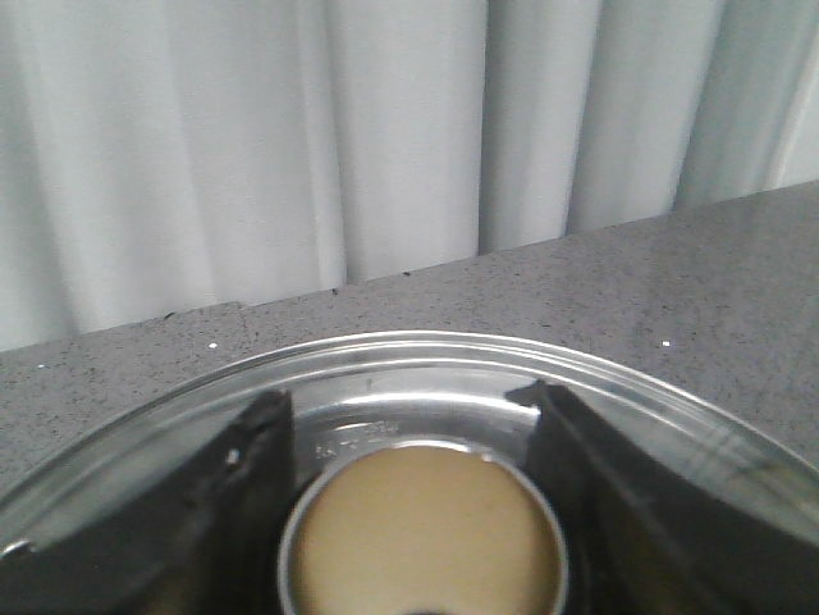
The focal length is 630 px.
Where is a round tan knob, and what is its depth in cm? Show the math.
Pixel: (422, 538)
Edges: (286, 525), (558, 525)
Apparent size = 558 - 286 = 272 px
True size ≈ 3.8 cm
Distance = focal length * true size / apparent size = 630 * 3.8 / 272 = 8.8 cm
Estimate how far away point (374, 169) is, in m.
0.48
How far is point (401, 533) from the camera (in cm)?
8.7
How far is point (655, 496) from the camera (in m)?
0.08
